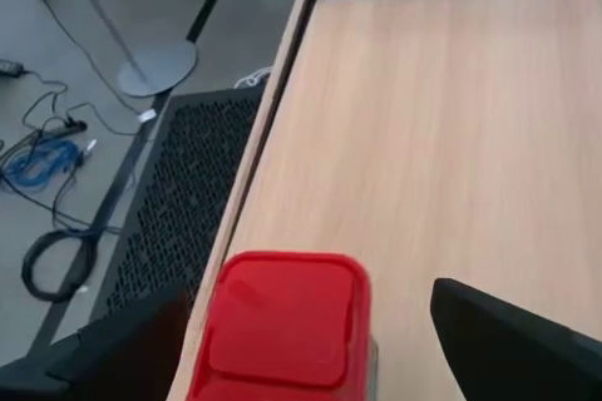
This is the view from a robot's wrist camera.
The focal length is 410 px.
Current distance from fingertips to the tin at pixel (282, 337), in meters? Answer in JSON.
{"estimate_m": 0.014}
